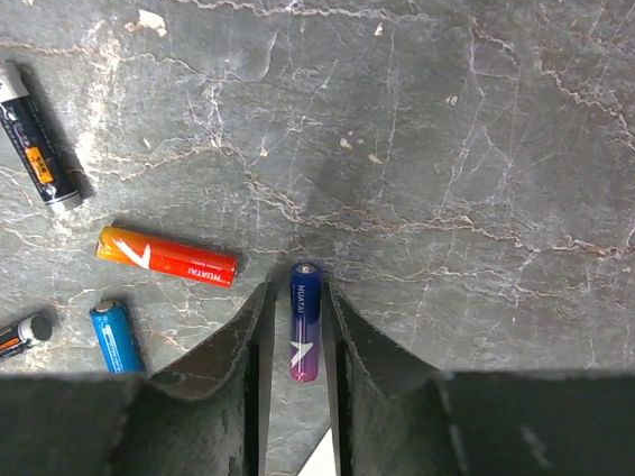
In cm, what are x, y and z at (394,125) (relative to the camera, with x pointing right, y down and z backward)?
(2.3, -3.4, -13.5)

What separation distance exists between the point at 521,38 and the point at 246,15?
0.080 meters

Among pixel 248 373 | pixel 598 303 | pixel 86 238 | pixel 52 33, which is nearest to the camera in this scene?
pixel 248 373

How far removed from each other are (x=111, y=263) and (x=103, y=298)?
0.55 inches

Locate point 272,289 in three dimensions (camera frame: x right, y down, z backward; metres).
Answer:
(-0.015, 0.016, -0.139)

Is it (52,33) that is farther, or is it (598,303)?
(598,303)

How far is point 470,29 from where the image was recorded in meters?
0.127

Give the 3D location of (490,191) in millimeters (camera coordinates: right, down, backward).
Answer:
(57, -15, -146)

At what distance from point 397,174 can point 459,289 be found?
4.9 centimetres

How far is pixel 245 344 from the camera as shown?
9.2cm

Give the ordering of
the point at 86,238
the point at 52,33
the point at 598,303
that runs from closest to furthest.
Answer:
the point at 52,33 → the point at 86,238 → the point at 598,303

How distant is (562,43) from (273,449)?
17.8cm

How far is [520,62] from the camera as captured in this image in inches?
5.17

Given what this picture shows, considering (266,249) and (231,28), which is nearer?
(231,28)

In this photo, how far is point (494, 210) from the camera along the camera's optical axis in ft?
0.487

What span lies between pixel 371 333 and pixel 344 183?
0.056 metres

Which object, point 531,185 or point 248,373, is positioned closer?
point 248,373

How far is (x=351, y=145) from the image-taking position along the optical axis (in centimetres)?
13.6

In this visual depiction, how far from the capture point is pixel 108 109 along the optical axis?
0.411 feet

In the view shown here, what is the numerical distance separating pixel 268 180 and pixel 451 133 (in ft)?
0.193

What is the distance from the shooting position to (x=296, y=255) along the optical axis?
148 millimetres

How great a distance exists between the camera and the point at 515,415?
0.033 metres

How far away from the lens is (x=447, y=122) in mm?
136
